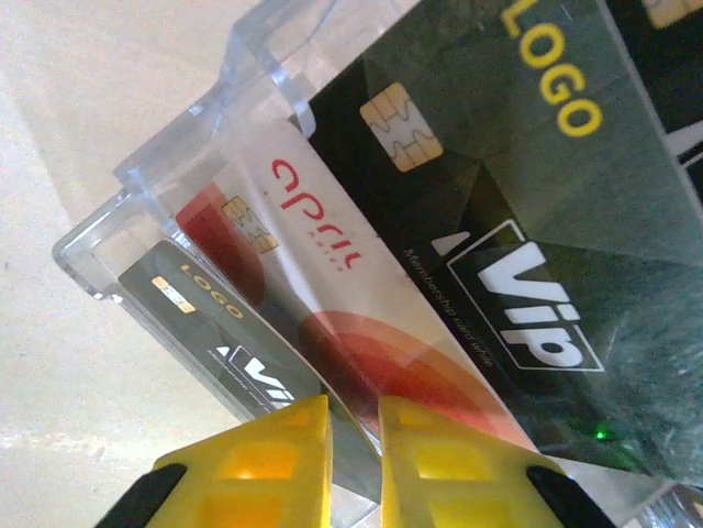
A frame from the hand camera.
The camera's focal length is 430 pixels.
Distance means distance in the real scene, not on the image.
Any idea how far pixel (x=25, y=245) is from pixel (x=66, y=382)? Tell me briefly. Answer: About 3.9 centimeters, straight-line.
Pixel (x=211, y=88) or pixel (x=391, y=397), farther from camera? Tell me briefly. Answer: pixel (x=211, y=88)
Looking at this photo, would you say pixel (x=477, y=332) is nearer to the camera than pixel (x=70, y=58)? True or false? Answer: True
